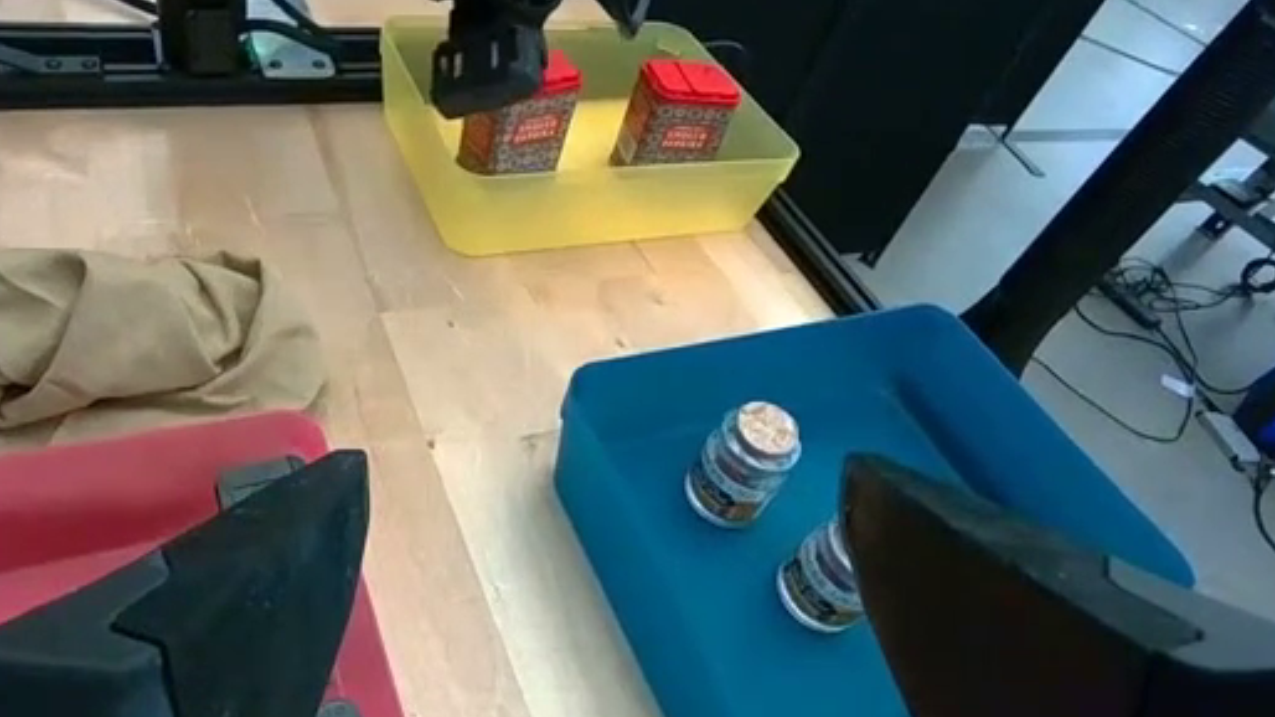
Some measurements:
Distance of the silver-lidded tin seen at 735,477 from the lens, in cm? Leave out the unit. 38.0
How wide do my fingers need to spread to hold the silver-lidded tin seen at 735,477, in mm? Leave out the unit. 39
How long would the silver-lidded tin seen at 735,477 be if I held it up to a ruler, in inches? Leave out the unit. 2.6
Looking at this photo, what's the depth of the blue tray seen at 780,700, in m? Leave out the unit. 0.349
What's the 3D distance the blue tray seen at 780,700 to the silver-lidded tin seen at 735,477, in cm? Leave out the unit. 9.9
